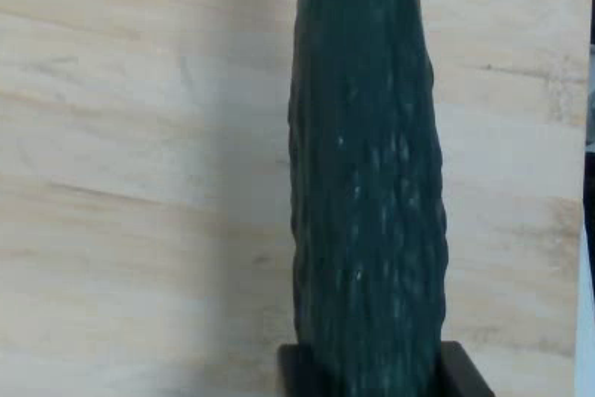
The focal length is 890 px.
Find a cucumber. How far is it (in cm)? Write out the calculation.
Pixel: (367, 218)
Edge pixels: (295, 237), (444, 232)
Apparent span = √((444 − 295)² + (237 − 232)²) = 149 px
Real span ≈ 3.0 cm
Depth = focal length × real span ÷ apparent span = 890 × 3.0 ÷ 149 = 17.9 cm
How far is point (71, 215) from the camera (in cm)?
24.6
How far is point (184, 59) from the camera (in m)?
0.27
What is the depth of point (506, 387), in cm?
25.2
